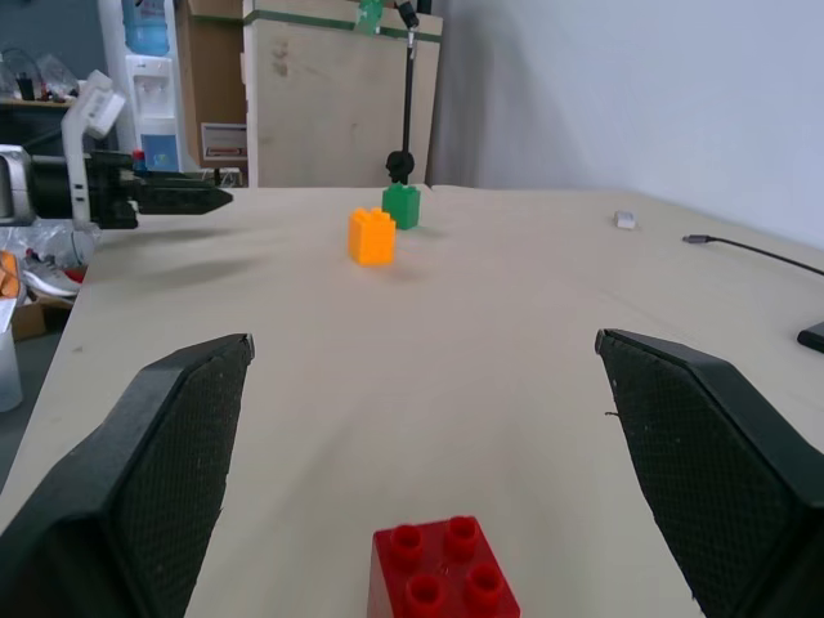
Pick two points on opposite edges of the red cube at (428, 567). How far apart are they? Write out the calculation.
Actual size ≈ 3.5 cm
Edge pixels: (372, 567), (500, 567)
Size in pixels = 500 - 372 = 128 px
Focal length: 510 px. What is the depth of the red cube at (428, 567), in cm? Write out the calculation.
Depth = focal length × actual size / size in pixels = 510 × 3.5 / 128 = 13.9 cm
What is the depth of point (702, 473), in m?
0.070
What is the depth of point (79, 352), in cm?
28.5
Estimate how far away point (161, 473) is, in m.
0.064
